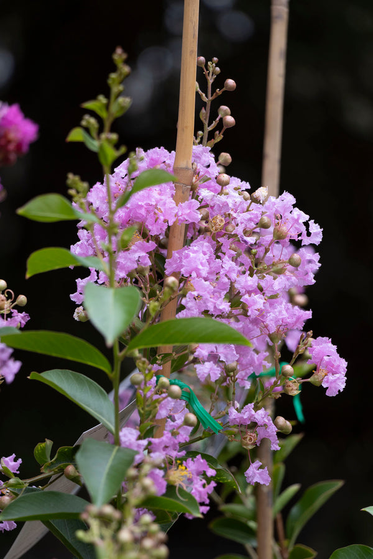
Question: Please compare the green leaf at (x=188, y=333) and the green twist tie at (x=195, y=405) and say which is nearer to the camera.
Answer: The green leaf.

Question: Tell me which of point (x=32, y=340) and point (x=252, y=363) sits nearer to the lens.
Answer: Point (x=32, y=340).

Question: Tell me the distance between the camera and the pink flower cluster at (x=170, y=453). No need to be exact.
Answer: 45 centimeters.

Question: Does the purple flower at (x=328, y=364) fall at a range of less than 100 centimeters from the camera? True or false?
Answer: True.

